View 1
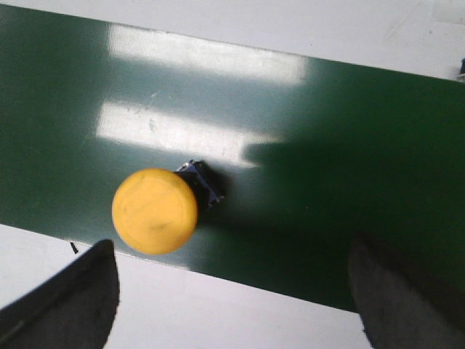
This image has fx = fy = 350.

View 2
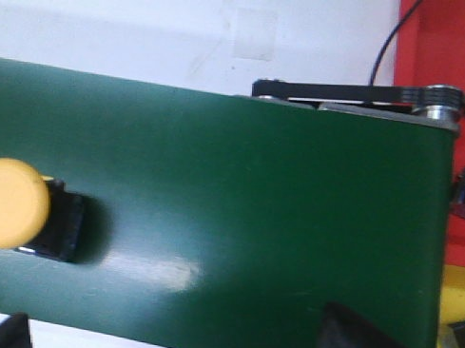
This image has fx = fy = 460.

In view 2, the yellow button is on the left.
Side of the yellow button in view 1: left.
